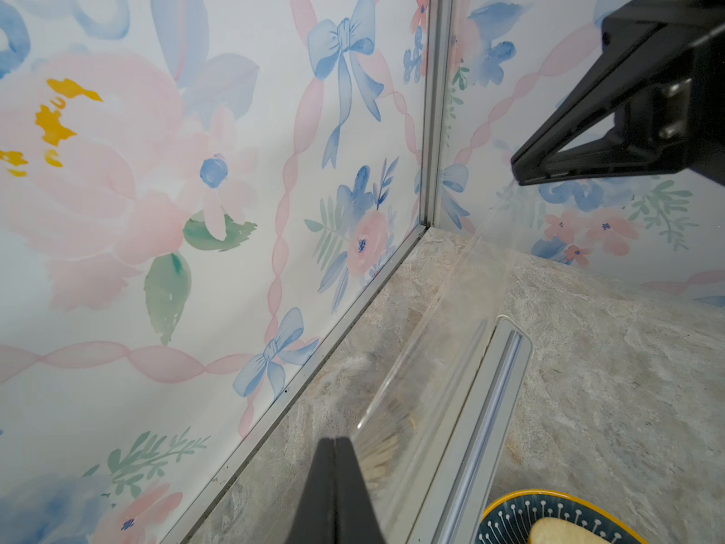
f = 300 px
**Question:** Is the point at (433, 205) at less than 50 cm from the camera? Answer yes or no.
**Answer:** no

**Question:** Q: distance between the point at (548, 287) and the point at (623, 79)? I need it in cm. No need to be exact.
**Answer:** Estimated: 49 cm.

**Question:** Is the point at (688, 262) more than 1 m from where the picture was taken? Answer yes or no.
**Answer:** no

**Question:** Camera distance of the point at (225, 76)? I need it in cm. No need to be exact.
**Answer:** That's 28 cm.

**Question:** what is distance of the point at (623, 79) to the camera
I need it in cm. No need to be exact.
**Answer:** 16 cm from the camera.

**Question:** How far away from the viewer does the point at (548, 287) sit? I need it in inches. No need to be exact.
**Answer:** The camera is 23 in from the point at (548, 287).

